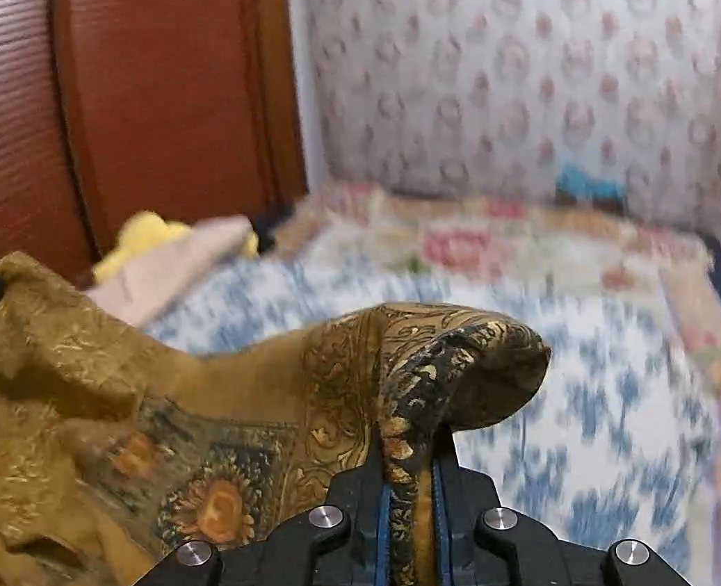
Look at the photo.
Q: Is pixel <62, 452> nearer the camera than pixel <61, 248>, or is it the reverse?
A: Pixel <62, 452>
Q: Distance of pixel <388, 418> from the lens?
A: 9 cm
Q: What distance separates pixel <649, 182> from the camera?
A: 161 cm
Q: In this picture, how far from the camera is pixel <387, 140>?
A: 220 cm
